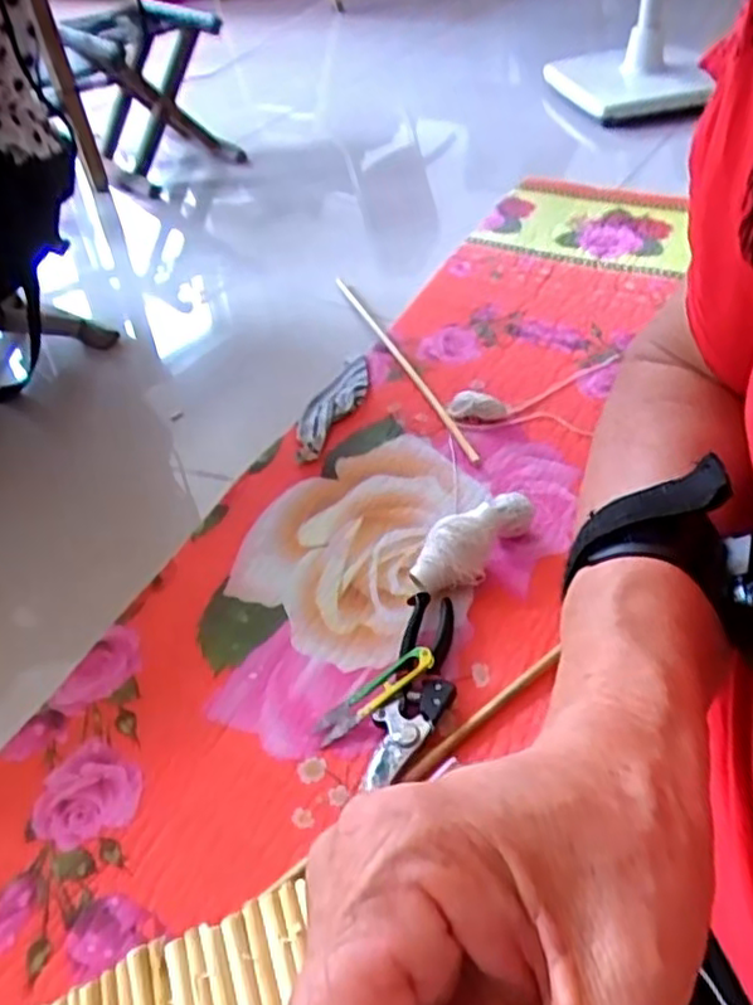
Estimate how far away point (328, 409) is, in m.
1.01
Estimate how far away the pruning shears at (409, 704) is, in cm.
70.4
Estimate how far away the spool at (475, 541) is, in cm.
80.0
